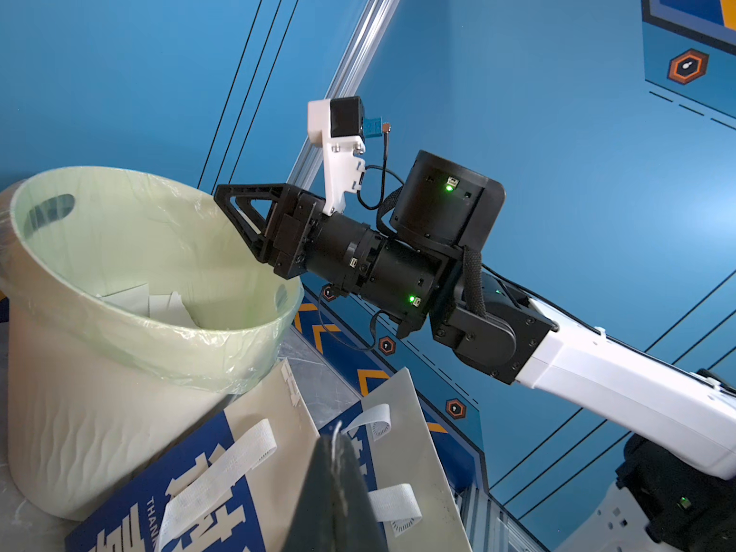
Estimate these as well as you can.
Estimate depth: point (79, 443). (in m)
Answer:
roughly 0.256m
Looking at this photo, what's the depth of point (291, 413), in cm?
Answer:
roughly 27.3cm
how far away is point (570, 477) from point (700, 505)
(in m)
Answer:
roughly 0.444m
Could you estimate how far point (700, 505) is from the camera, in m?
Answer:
roughly 0.290m
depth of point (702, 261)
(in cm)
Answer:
roughly 55.9cm
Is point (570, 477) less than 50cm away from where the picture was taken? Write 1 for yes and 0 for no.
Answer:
0
